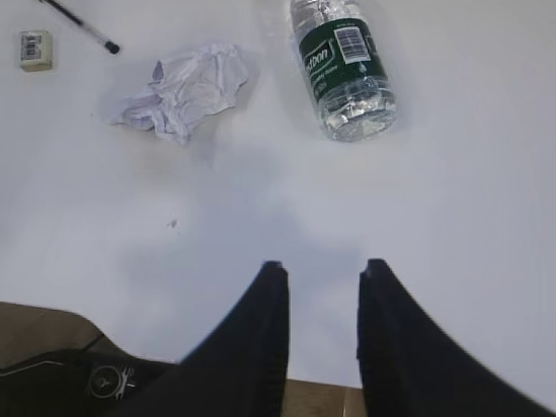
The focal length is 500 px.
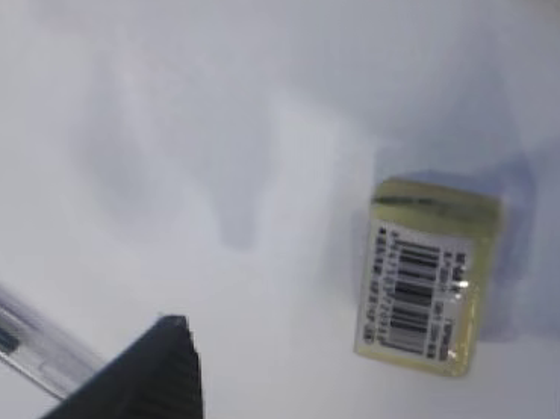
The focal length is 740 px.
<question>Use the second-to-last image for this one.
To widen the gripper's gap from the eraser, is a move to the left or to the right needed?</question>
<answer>right</answer>
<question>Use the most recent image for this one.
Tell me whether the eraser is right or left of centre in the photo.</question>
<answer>right</answer>
